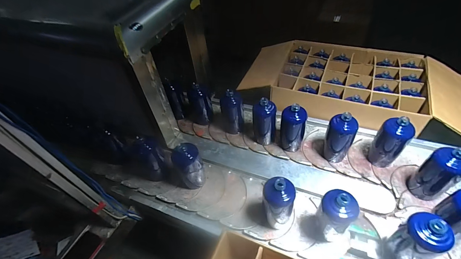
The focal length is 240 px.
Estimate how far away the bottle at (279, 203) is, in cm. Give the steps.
Edge pixels: (279, 176), (279, 229)
True size: about 14.1 cm
Apparent size = 229 - 176 = 53 px
Distance from the camera = focal length * true size / apparent size = 240 * 14.1 / 53 = 63.8 cm
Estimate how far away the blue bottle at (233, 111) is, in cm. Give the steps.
Edge pixels: (229, 89), (234, 134)
True size: about 17.3 cm
Apparent size = sqrt((234 - 229)^2 + (134 - 89)^2) = 45 px
Distance from the camera = focal length * true size / apparent size = 240 * 17.3 / 45 = 92.3 cm
